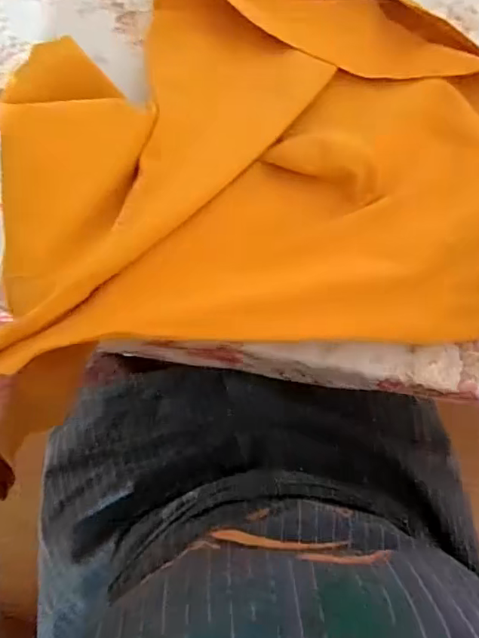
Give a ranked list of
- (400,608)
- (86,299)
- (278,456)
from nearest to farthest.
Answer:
(400,608) → (86,299) → (278,456)

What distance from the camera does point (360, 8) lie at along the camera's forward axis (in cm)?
42.1

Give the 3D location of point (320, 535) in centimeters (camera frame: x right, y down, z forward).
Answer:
(5.4, 14.1, 35.5)

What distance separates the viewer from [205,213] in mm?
367

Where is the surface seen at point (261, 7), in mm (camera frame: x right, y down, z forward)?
(18, -256, 419)

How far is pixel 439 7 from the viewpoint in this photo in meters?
0.446

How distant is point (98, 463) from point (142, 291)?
1.098 ft

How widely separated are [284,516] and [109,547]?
0.247m

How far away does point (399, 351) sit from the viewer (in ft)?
1.295

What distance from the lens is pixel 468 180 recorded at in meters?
0.398

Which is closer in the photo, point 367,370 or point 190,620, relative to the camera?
point 190,620

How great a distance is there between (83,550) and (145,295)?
1.073 ft

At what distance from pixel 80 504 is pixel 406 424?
0.351 m

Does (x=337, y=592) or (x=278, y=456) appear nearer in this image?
(x=337, y=592)

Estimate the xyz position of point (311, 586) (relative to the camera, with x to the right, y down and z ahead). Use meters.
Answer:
(0.039, 0.141, 0.288)

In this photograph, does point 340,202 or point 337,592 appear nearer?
point 337,592

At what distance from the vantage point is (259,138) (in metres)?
0.394

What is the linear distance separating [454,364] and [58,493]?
420 mm

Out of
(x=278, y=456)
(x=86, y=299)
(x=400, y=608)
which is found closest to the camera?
(x=400, y=608)

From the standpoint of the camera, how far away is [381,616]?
0.265 m

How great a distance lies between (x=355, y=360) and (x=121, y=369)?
363 mm

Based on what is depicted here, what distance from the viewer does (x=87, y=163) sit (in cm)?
36.1

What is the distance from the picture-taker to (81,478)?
0.583m
